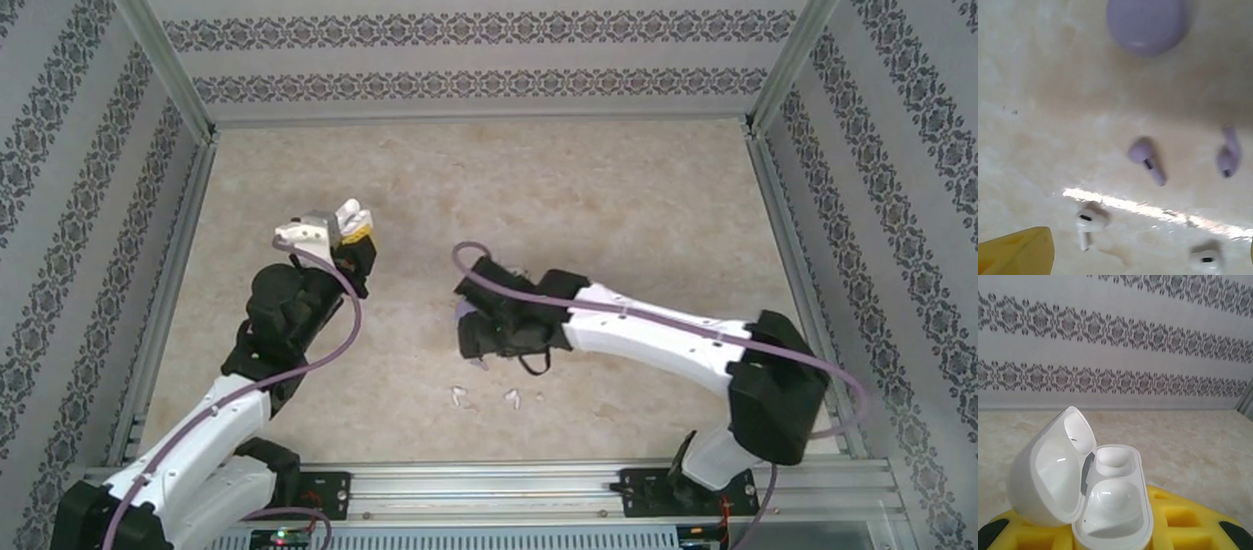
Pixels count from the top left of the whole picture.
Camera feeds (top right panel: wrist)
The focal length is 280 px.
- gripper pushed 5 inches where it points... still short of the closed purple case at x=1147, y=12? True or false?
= false
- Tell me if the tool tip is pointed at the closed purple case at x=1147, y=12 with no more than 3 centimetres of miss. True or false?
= false
